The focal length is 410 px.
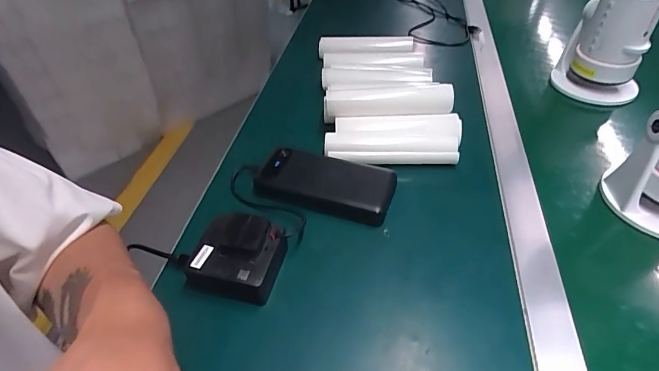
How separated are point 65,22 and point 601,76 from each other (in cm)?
127.3

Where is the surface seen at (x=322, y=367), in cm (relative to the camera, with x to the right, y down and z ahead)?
(-0.6, 15.3, 34.2)

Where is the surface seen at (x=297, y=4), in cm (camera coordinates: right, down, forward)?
(-20.5, -116.5, 260.9)

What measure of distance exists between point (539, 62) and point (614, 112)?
12.5 cm

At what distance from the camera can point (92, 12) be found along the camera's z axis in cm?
115.3

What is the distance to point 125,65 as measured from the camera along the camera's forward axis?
1.405 meters

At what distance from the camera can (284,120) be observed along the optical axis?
2.555 feet

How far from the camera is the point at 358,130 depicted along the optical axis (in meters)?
0.527

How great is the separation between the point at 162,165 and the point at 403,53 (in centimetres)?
144.1

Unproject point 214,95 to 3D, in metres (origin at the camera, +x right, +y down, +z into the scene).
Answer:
(-0.463, -0.362, 1.630)

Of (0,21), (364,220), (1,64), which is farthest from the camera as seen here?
(1,64)

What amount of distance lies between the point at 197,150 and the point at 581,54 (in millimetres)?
1534

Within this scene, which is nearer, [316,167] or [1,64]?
[316,167]

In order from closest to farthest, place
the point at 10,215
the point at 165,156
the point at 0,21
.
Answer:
the point at 10,215 → the point at 0,21 → the point at 165,156

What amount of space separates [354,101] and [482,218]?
8.10 inches

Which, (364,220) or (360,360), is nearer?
(360,360)

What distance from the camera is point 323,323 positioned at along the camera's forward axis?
1.199ft

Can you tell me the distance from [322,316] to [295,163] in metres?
0.188

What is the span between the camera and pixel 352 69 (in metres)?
0.609

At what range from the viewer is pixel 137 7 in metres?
1.228

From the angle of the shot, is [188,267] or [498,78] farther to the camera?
[498,78]

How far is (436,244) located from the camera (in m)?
0.415

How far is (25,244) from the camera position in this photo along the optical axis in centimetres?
23.3
